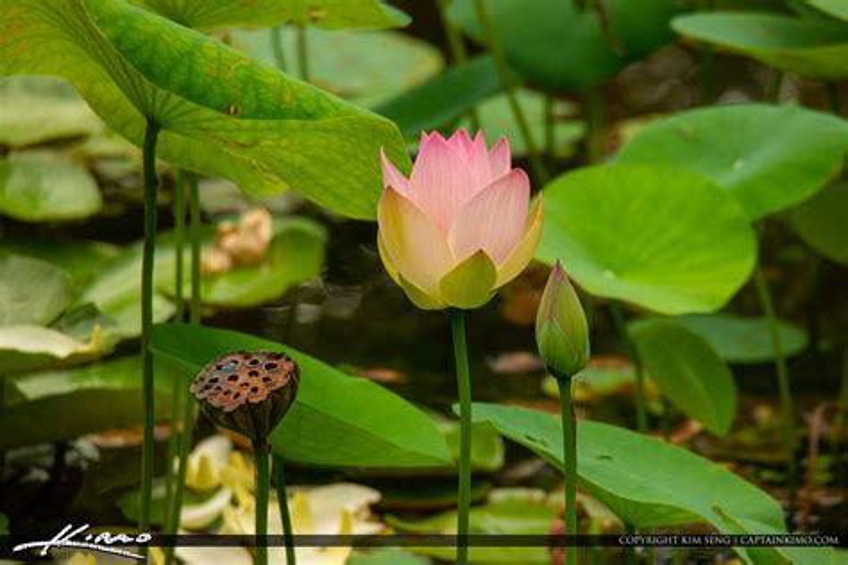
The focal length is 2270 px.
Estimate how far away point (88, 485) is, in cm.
261.7
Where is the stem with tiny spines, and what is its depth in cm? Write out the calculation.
Location: (149, 326)
Endpoints: (145, 551), (149, 118)
Apparent size = √((149 − 145)² + (551 − 118)²) = 433 px
Actual size ≈ 37.4 cm
Depth = focal length × actual size ÷ apparent size = 2270 × 37.4 ÷ 433 = 196.1 cm
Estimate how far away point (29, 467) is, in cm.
262.6
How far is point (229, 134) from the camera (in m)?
1.944
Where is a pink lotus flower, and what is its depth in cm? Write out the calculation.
Location: (457, 222)
Endpoints: (433, 308), (480, 133)
Apparent size = √((480 − 433)² + (308 − 133)²) = 181 px
Actual size ≈ 14.3 cm
Depth = focal length × actual size ÷ apparent size = 2270 × 14.3 ÷ 181 = 179.3 cm
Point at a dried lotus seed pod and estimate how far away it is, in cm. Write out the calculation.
Location: (247, 390)
Endpoints: (195, 397), (297, 383)
Apparent size = √((297 − 195)² + (397 − 383)²) = 103 px
Actual size ≈ 7.9 cm
Depth = focal length × actual size ÷ apparent size = 2270 × 7.9 ÷ 103 = 174.1 cm
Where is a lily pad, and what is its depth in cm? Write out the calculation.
Location: (321, 406)
Endpoints: (156, 331), (449, 463)
Apparent size = √((449 − 156)² + (463 − 331)²) = 321 px
Actual size ≈ 28.0 cm
Depth = focal length × actual size ÷ apparent size = 2270 × 28.0 ÷ 321 = 198.0 cm
